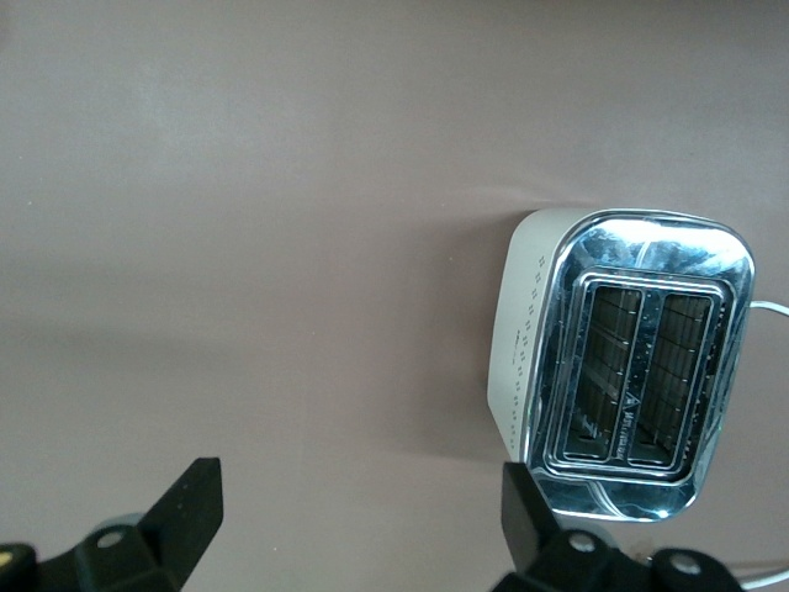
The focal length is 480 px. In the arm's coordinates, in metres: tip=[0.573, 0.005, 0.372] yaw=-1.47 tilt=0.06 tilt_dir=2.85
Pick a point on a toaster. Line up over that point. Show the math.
Toaster: pixel (629, 358)
Where the gripper would land: (392, 295)
Offset right in the picture ≈ 0.184 m
Offset up in the picture ≈ -0.023 m
Picture right, in the arm's axes = (cos(yaw), sin(yaw)) = (cos(-1.47), sin(-1.47)) = (0.101, -0.995)
Picture up, in the arm's axes = (-sin(yaw), cos(yaw)) = (0.995, 0.101)
Move = offset right * picture right + offset up * picture up = 0.184 * (0.101, -0.995) + (-0.023) * (0.995, 0.101) = (-0.004, -0.185) m
Target = tip + move = (0.573, 0.005) + (-0.004, -0.185) = (0.569, -0.180) m
Length of the move = sqrt((-0.004)^2 + (-0.185)^2) = 0.185 m
Lined up before the move (within 0.02 m)? 0.185 >= 0.02, so no
